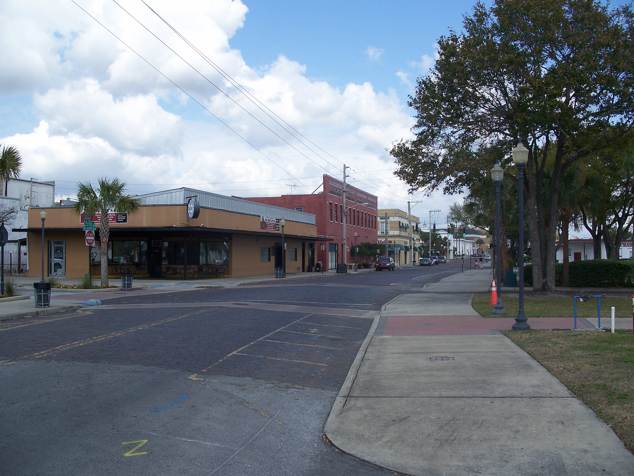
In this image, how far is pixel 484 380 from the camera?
728cm

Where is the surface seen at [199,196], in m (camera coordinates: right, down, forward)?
(-7.68, -2.72, 32.91)

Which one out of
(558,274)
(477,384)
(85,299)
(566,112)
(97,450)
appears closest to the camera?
(97,450)

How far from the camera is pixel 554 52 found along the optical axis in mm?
18219

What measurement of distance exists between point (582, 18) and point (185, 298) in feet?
61.1

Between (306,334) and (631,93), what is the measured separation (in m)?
14.4

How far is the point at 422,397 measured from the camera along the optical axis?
6.60 m

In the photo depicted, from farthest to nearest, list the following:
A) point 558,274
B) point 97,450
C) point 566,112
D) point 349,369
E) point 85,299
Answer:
point 558,274, point 85,299, point 566,112, point 349,369, point 97,450

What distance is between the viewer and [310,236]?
158 ft

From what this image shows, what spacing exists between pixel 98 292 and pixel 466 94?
19058 millimetres

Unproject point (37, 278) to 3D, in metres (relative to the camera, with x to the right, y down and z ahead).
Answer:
(-18.45, 2.69, 33.22)

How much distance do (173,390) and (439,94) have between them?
16746mm

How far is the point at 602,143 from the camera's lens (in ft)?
63.6

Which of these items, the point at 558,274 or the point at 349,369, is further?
the point at 558,274

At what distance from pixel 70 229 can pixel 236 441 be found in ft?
105

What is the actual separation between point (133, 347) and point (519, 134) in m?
15.6

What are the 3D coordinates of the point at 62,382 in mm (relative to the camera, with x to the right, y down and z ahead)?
(-3722, 2104, 7367)

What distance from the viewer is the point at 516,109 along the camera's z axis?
18.5 metres

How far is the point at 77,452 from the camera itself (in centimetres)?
479

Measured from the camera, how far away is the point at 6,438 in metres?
5.11

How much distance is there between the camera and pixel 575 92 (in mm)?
18109

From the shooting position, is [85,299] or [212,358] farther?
[85,299]

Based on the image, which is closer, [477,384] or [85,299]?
[477,384]
